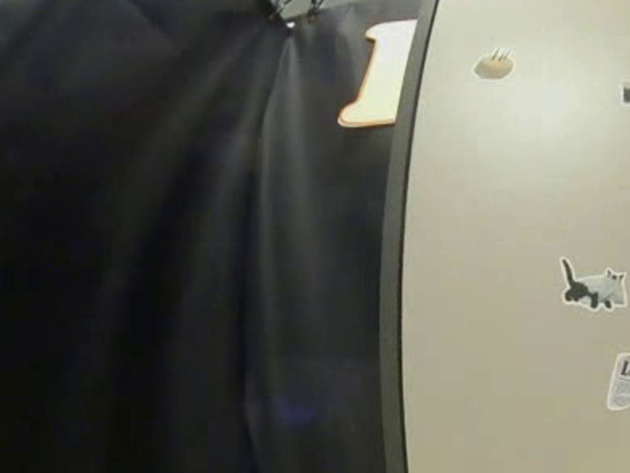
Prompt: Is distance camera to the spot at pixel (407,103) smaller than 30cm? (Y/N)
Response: N.

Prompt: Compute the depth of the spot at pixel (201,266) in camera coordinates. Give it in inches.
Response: ~34.3in.

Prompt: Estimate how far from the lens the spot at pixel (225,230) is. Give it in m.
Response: ~0.930m.

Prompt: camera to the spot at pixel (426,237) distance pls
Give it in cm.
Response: ~40.7cm.

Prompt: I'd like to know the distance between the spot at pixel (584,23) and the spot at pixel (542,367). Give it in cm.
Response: ~37.3cm.

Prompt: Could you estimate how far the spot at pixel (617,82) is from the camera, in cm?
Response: ~38.6cm.

